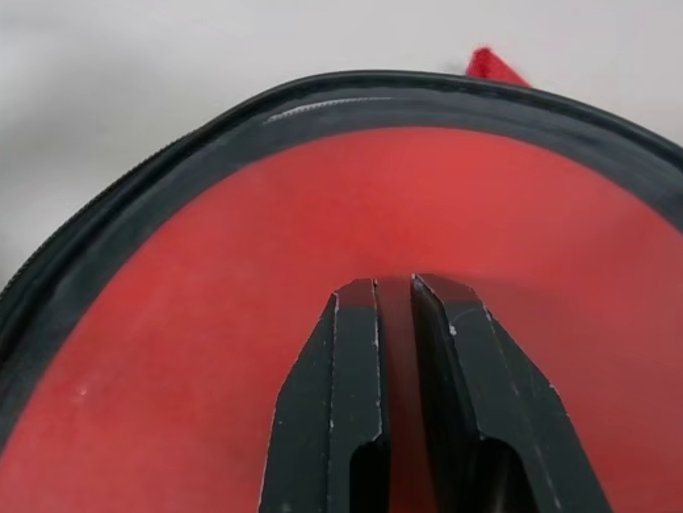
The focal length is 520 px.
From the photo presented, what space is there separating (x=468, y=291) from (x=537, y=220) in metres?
0.04

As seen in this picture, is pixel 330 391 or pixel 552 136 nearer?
pixel 330 391

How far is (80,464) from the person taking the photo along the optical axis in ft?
0.33

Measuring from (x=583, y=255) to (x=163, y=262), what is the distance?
0.09 meters

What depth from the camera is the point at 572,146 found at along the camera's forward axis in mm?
127

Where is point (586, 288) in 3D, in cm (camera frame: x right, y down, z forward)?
(5.2, 0.7, 11.0)

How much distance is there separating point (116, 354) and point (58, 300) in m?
0.02

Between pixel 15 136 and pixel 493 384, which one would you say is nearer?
pixel 493 384

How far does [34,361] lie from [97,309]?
0.051 feet

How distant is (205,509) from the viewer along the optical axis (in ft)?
0.30

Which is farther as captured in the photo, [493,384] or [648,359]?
[648,359]

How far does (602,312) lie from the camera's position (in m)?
0.11

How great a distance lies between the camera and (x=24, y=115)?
7.75 inches

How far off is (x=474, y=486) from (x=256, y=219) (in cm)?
7.7

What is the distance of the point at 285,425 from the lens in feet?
0.21

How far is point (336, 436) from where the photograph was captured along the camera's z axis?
2.39 inches

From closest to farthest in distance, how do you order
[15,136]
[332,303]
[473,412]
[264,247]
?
[473,412]
[332,303]
[264,247]
[15,136]

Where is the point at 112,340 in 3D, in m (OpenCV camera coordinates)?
(-0.049, 0.018, 0.110)

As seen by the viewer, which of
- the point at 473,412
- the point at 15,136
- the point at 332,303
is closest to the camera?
the point at 473,412

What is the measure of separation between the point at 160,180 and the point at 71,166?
0.07 m

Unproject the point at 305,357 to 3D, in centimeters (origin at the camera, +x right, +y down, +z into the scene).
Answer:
(-0.5, 1.4, 7.3)

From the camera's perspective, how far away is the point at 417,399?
0.316 feet

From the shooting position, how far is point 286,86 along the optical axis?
0.455ft
